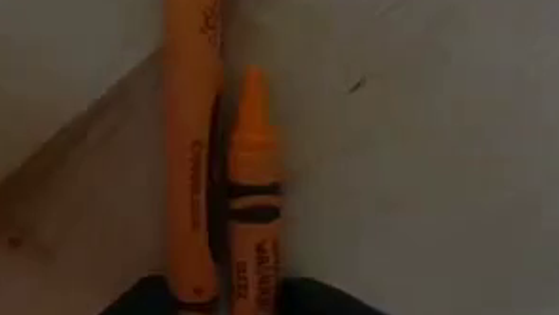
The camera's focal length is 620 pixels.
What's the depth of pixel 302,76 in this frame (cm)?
9.7
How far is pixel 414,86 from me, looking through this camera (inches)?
4.0
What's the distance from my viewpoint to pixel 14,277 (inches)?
3.9
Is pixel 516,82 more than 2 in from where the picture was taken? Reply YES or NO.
YES
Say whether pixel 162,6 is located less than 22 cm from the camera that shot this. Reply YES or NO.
YES
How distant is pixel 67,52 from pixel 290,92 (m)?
0.035
